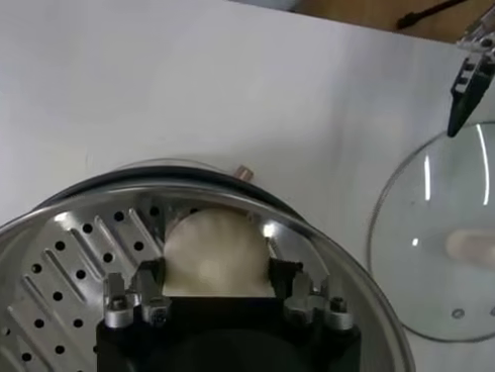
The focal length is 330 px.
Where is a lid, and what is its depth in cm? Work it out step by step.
Pixel: (446, 221)
Edge pixels: (444, 135), (444, 340)
Apparent size = 340 - 135 = 205 px
True size ≈ 27.0 cm
Distance = focal length * true size / apparent size = 330 * 27.0 / 205 = 43.5 cm
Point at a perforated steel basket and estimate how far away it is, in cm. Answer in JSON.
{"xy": [6, 314], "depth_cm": 23.3}
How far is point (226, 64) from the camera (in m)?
0.361
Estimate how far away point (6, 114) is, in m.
0.346
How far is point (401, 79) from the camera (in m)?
0.383
